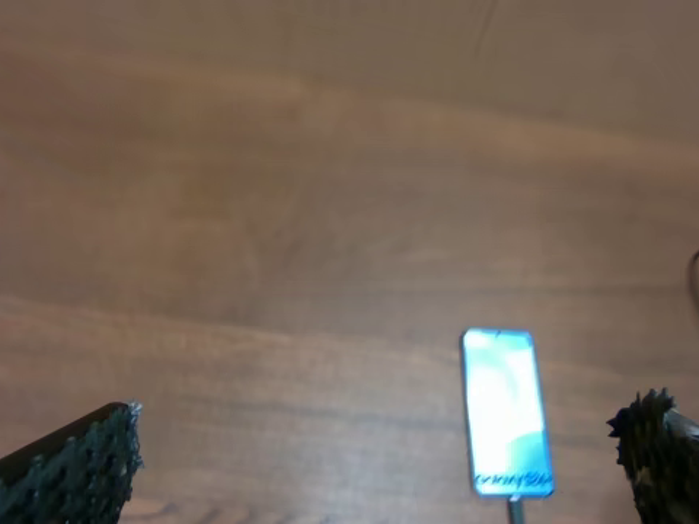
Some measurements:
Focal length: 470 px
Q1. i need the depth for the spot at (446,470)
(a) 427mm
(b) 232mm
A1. a

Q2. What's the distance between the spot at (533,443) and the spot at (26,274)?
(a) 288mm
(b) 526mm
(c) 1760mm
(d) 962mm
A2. b

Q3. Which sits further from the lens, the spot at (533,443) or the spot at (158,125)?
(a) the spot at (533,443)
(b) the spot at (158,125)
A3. b

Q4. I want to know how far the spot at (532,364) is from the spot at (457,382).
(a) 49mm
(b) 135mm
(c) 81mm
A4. c

